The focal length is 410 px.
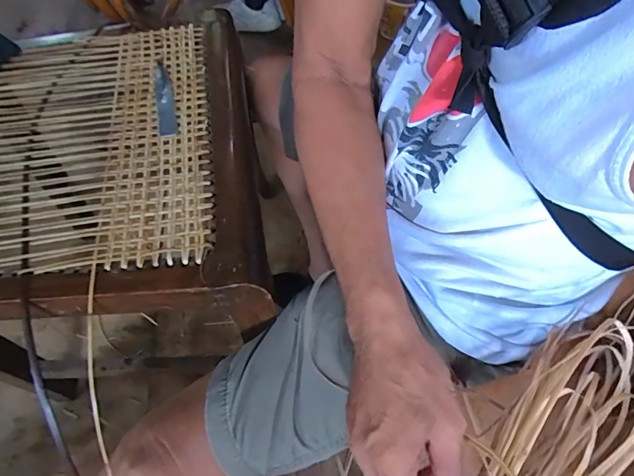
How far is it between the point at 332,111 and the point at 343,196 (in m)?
0.074

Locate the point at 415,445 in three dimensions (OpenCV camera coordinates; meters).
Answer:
(0.065, 0.137, 0.271)

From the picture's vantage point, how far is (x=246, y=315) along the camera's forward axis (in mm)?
443

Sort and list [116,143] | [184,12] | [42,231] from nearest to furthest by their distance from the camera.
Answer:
[42,231] → [116,143] → [184,12]

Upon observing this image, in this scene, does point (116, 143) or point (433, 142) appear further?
point (116, 143)

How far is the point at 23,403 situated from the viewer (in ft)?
2.488

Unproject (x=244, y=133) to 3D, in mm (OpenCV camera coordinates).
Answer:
(-93, -134, 524)

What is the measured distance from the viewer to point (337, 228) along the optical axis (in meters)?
0.333

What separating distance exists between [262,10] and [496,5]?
4.113 ft

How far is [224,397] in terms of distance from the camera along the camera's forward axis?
408 mm

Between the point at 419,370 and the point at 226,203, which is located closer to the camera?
the point at 419,370

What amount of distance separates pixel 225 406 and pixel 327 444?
0.106m

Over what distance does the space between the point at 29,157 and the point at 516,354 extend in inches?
22.58

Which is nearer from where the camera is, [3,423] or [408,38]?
[408,38]

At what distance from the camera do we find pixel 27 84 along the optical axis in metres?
0.546

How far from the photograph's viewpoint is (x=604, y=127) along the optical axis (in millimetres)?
168

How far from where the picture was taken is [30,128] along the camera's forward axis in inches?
19.55

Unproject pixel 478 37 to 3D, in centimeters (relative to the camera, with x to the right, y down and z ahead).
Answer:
(8.3, -10.2, 20.9)

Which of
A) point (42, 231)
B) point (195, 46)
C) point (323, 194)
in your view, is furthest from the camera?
point (195, 46)

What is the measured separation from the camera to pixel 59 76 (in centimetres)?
54.5

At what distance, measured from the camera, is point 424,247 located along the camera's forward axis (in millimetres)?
372

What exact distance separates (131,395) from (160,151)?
1.645ft

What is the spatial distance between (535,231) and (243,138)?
355mm
